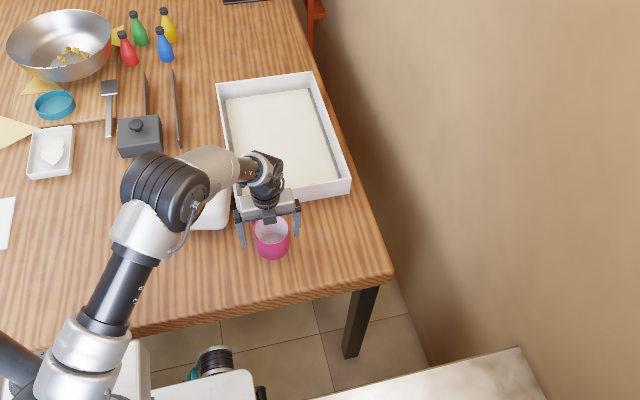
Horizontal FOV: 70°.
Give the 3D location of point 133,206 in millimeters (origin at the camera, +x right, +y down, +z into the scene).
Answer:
(-250, 9, 619)

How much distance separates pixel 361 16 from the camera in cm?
192.7

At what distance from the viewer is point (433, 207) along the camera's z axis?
1552 millimetres

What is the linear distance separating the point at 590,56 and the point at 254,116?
3.378 feet

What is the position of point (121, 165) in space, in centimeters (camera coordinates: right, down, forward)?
(-61.8, -10.7, 143.7)

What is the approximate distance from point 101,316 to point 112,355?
55 mm

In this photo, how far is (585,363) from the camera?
0.944m

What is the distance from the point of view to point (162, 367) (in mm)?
1836

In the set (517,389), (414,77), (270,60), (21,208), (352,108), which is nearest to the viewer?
(517,389)

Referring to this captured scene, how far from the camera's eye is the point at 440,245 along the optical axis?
1551mm

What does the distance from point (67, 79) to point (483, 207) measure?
1.396 meters

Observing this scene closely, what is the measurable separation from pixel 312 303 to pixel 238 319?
32.4 centimetres

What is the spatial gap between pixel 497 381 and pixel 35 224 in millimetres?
1302

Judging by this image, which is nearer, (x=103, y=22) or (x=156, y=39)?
(x=103, y=22)

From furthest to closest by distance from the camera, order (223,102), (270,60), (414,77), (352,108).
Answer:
(352,108)
(270,60)
(223,102)
(414,77)

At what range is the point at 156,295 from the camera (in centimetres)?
118.6

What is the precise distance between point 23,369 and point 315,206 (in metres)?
0.815

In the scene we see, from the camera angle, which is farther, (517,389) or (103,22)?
(103,22)

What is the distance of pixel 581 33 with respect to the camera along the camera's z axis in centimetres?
80.2

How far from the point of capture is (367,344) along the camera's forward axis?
191.8 centimetres

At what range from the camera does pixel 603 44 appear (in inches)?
29.96

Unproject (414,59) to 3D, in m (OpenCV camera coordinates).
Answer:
(0.306, -0.454, 1.491)
